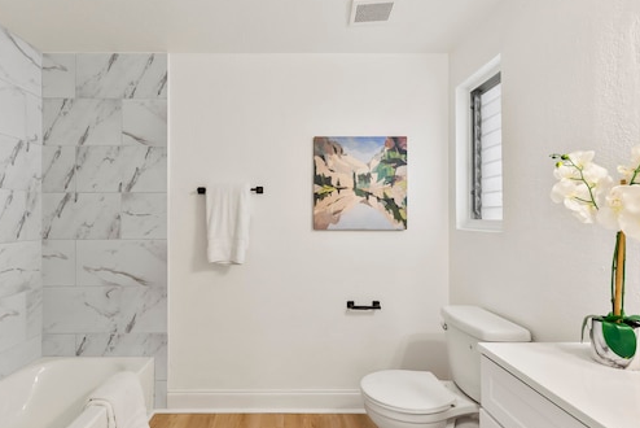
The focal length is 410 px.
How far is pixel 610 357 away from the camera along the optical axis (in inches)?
47.2

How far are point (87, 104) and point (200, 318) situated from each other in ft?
5.06

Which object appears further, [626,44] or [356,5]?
[356,5]

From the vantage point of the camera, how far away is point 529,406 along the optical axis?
1.15 m

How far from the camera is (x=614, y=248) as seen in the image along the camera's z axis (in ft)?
4.45

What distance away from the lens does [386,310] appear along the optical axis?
8.72 feet

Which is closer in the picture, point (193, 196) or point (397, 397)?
point (397, 397)

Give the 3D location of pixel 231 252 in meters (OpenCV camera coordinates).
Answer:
(-0.56, 0.24, 2.52)

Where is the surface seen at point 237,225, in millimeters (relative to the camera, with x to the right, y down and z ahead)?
(-519, 69, 2523)

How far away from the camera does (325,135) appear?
2637 mm

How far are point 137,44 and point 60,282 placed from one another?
1.56m

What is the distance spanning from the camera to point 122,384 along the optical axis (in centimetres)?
203

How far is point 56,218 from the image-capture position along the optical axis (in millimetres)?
2498

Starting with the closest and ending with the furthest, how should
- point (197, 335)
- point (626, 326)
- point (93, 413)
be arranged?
point (626, 326), point (93, 413), point (197, 335)

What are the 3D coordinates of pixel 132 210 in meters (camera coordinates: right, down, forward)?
(-1.20, -0.02, 2.54)

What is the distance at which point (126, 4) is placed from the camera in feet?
6.49

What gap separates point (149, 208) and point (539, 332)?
221 cm

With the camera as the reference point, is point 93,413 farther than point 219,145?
No

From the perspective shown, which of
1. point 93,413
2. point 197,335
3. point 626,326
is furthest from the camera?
point 197,335

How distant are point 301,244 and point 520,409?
5.35ft

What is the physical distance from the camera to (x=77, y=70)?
2.51 metres

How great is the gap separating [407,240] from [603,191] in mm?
1507

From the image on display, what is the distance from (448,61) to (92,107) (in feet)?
7.53
